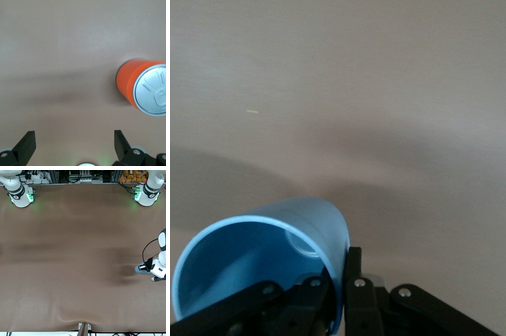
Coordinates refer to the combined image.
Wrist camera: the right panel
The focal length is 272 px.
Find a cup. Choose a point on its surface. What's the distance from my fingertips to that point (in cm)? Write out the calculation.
Where the fingertips would meet: pixel (344, 273), depth ≈ 16.4 cm
Cup: pixel (254, 255), depth ≈ 17.9 cm
Forward = object depth − fingertip depth = 17.9 − 16.4 = 1.5 cm
Right of the fingertips ≈ -6.1 cm
Down from the fingertips ≈ -0.6 cm
Straight-line distance = √(forward² + right² + down²) = √(1.5² + (-6.1)² + (-0.6)²) = 6.3 cm
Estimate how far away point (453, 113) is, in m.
0.279
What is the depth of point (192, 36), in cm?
22.3
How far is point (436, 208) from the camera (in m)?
0.301
